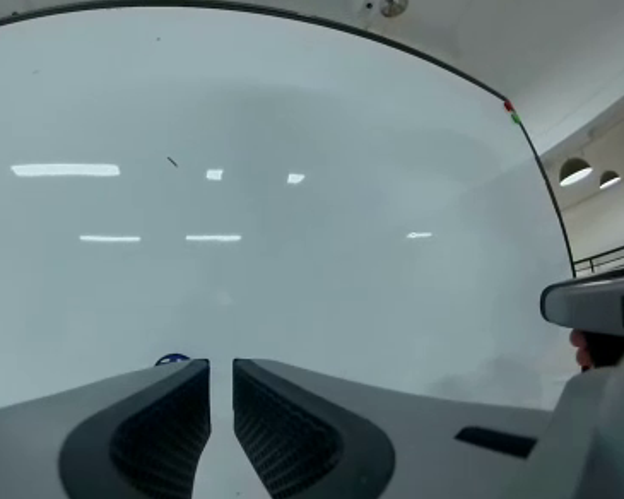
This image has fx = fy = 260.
Estimate the distance from the camera to point column 77, row 110. -> about 13.8 centimetres
please estimate depth for point column 224, row 207 -> about 18.0 centimetres
Camera-to-point column 164, row 98 range? -> about 17.7 centimetres
